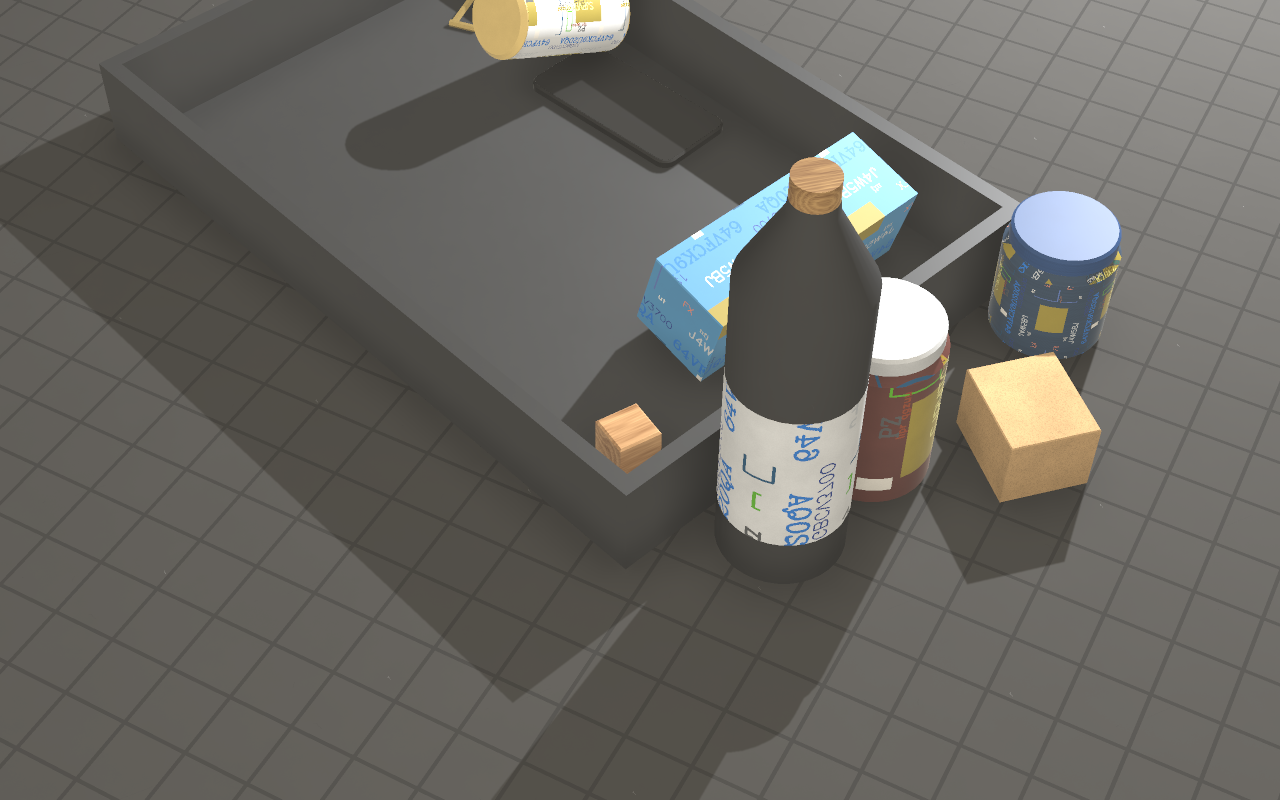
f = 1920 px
Could you figure out which of the bottle at (795, 383) and the jar at (1055, 274) is farther away?
=> The jar.
From the camera, how far is the box at (1027, 426)?
=> About 127 centimeters.
I'd like to know the distance between the cube at (627, 438) and the box at (1027, 426).
=> About 27 centimeters.
Let me know the depth of the cube at (627, 438).
=> About 129 centimeters.
Which is nearer in depth, the spot at (707, 401) or the spot at (1031, 759)?
=> The spot at (1031, 759).
Give me the direct distance from the bottle at (795, 383) to the jar at (1055, 274).
=> About 30 centimeters.
Find the distance between the spot at (972, 446) and the spot at (566, 398).
=> About 29 centimeters.
Looking at this photo, what's the depth of the spot at (578, 384)?
=> About 137 centimeters.
